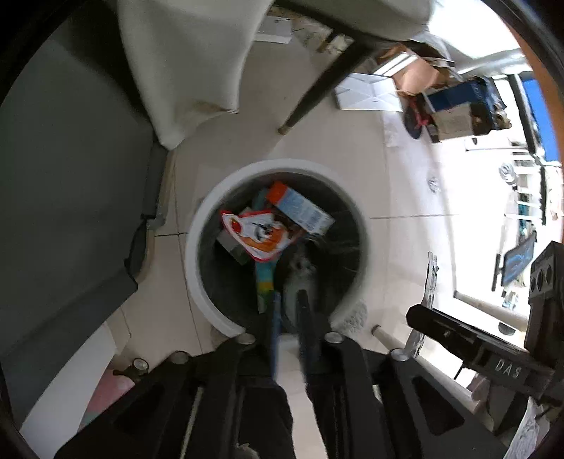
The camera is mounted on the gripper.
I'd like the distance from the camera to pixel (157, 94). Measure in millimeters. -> The camera is 208 millimeters from pixel (157, 94).
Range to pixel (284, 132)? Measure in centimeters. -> Roughly 45.9 centimeters.
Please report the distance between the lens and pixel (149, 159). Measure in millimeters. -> Somewhere near 329 millimeters.
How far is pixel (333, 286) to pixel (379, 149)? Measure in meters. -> It comes to 0.453 meters.
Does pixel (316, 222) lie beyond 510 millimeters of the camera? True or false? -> False
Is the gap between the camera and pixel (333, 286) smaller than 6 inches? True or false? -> False
